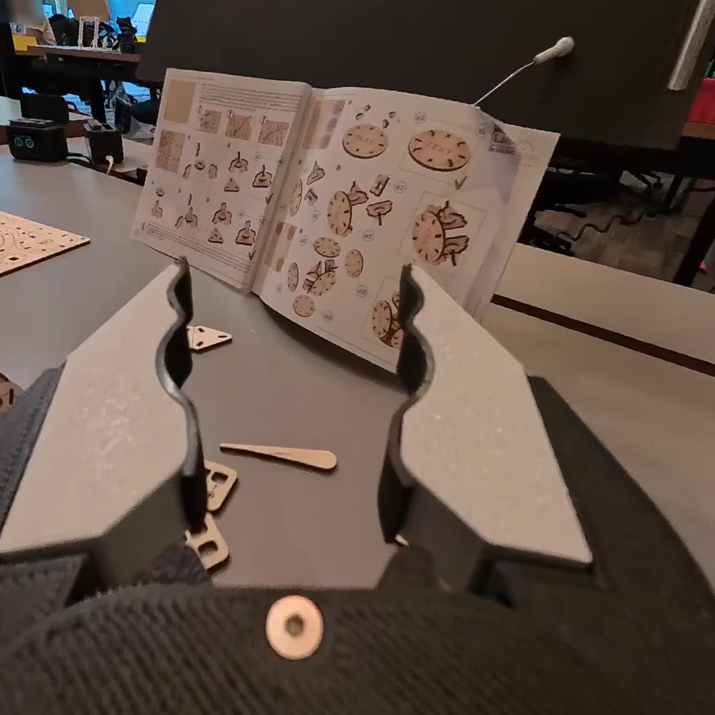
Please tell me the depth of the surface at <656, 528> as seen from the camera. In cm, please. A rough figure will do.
7 centimeters

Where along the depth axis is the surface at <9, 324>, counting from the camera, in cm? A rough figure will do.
30 centimeters

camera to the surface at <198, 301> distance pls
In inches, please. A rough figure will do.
14 inches

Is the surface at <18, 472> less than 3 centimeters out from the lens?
no

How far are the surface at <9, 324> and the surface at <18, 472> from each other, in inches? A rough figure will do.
12 inches

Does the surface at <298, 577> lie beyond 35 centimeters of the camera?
no

